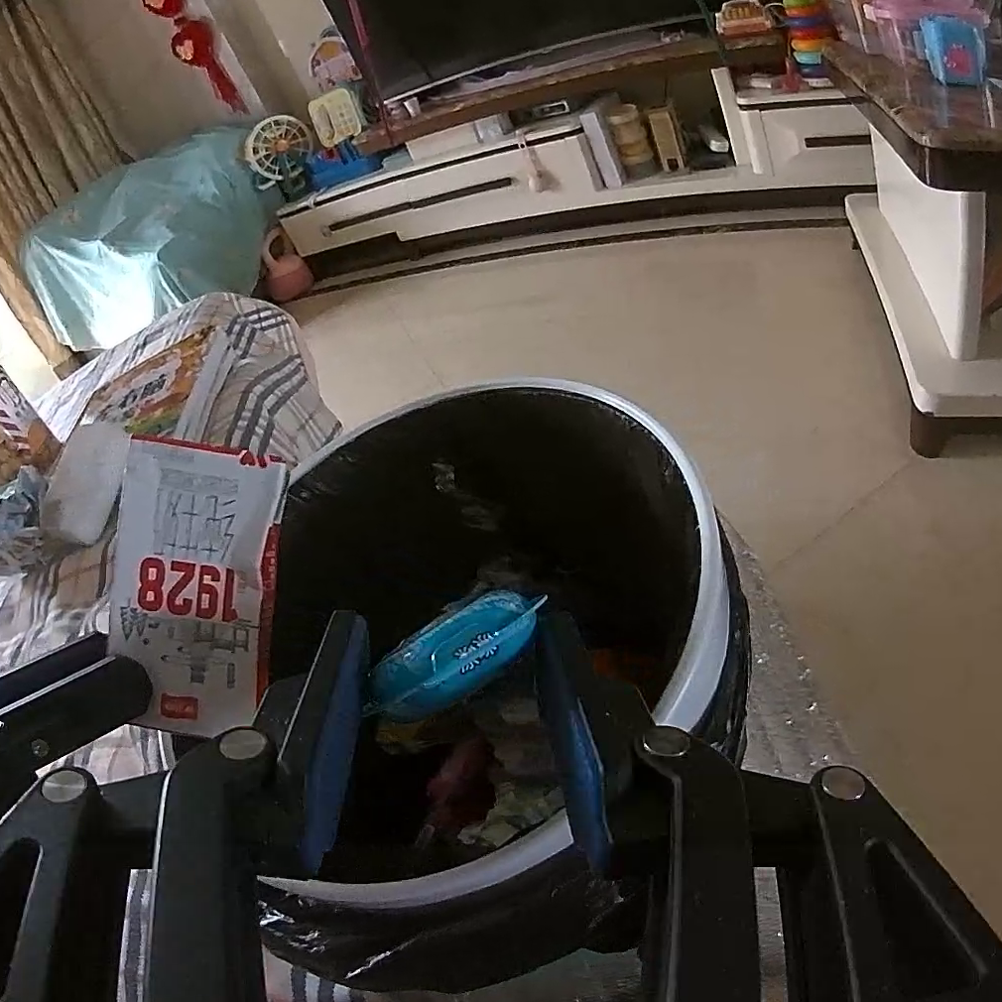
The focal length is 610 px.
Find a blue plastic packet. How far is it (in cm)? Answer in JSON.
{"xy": [462, 653], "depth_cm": 10.8}
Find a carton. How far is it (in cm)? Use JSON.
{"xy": [196, 583], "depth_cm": 15.1}
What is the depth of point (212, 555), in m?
0.153
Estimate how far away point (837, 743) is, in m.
0.340
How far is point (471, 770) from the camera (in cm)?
25.6
